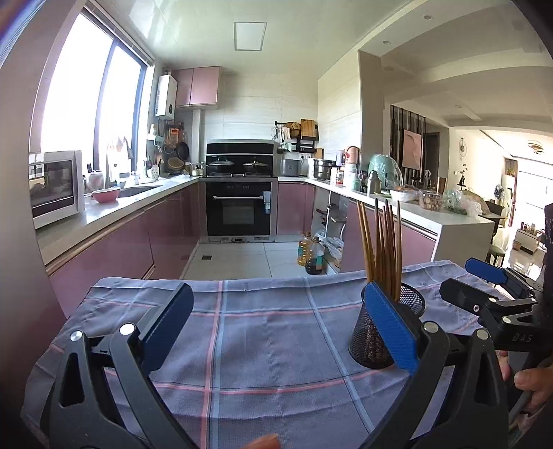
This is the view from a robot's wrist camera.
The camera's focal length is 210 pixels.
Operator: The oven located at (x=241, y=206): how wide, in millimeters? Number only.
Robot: 808
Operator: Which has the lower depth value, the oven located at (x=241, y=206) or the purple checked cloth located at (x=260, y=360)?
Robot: purple checked cloth
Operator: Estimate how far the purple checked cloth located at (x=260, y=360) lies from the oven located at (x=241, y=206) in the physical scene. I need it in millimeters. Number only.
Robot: 2224
